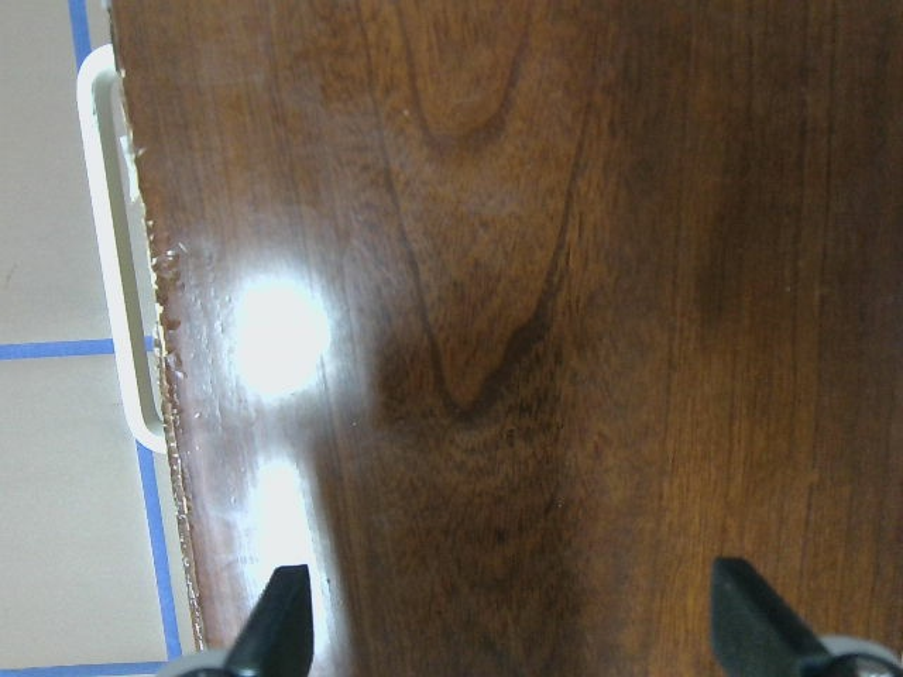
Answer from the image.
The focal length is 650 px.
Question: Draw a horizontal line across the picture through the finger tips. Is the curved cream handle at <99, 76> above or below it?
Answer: Above

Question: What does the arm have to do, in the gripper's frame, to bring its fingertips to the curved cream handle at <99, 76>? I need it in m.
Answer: Left by 0.153 m; up by 0.149 m; forward by 0.112 m

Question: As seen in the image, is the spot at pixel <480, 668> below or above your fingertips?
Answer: Below

